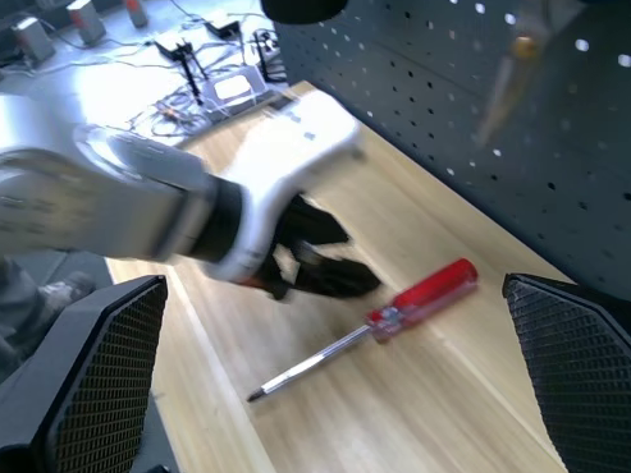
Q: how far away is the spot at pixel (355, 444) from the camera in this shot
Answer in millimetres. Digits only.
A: 306
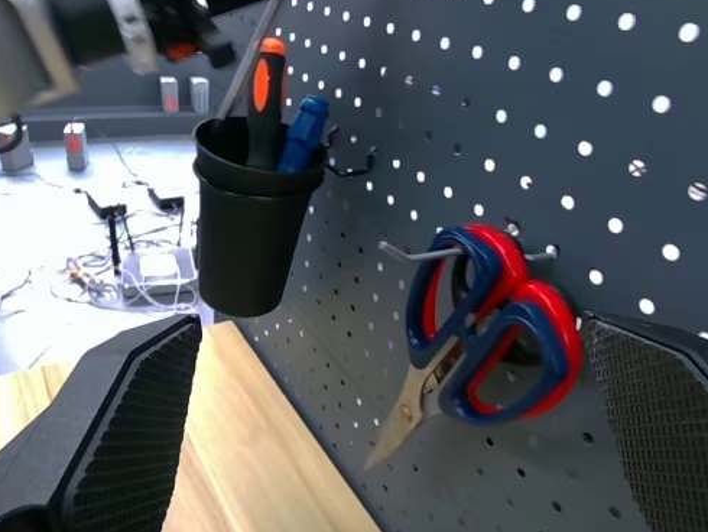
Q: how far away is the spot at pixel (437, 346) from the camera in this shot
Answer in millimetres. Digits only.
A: 267
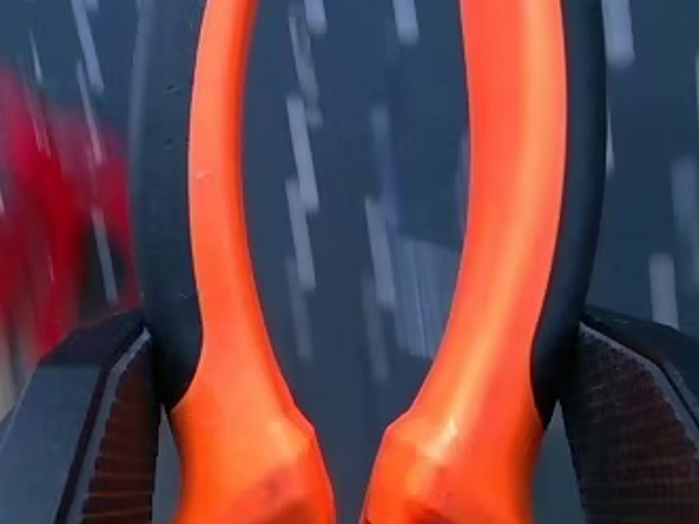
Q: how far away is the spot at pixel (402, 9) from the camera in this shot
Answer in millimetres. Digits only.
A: 158
